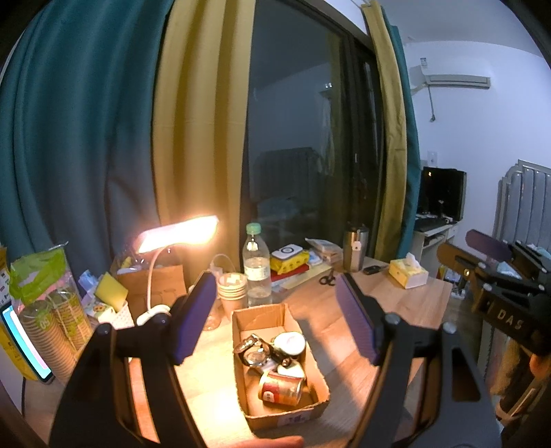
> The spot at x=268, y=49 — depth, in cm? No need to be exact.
It's 68 cm away.
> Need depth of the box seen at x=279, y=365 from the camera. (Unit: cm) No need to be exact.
Close to 32 cm.
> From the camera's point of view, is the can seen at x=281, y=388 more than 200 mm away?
Yes
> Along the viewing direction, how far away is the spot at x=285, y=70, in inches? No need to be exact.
31 in.
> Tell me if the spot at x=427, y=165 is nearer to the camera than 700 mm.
No
